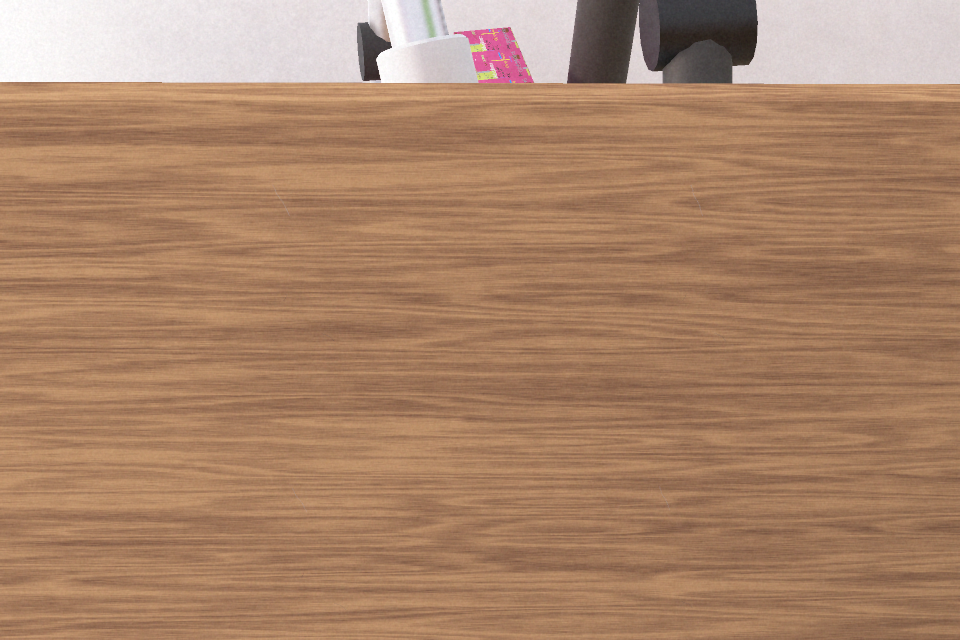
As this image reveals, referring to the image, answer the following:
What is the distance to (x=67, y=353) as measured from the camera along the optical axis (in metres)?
1.257

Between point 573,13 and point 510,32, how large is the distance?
422mm

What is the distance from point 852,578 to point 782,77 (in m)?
1.068

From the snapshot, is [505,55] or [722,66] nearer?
[722,66]

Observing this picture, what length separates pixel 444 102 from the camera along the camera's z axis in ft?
3.742

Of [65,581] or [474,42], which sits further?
[474,42]

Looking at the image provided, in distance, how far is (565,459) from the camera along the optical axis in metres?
1.327

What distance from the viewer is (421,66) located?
1.425m

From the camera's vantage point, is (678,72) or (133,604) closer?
(133,604)

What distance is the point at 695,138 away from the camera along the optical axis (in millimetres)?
1161

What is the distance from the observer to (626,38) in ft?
5.892

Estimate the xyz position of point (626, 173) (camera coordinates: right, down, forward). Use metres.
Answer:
(0.091, -0.091, 1.176)

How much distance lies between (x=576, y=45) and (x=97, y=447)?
0.712m

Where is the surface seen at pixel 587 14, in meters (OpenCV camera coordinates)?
(0.101, -0.286, 1.774)

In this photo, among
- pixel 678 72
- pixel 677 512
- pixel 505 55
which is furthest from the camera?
pixel 505 55

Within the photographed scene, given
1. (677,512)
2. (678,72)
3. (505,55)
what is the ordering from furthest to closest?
1. (505,55)
2. (678,72)
3. (677,512)

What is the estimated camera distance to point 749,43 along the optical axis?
1574mm

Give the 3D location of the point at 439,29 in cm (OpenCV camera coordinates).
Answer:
(-3.1, -22.1, 144.5)

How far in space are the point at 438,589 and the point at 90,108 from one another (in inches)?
18.50

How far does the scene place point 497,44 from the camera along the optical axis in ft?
6.118

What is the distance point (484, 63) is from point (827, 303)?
676 mm

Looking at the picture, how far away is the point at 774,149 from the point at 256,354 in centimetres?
36.6

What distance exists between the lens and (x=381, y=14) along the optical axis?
1854mm
